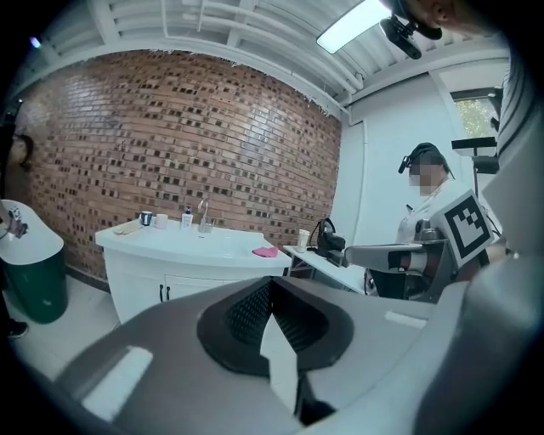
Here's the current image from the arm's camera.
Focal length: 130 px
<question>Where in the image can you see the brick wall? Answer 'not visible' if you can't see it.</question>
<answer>column 171, row 145</answer>
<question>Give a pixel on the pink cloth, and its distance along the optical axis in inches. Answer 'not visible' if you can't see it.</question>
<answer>column 265, row 252, 30.3 in</answer>
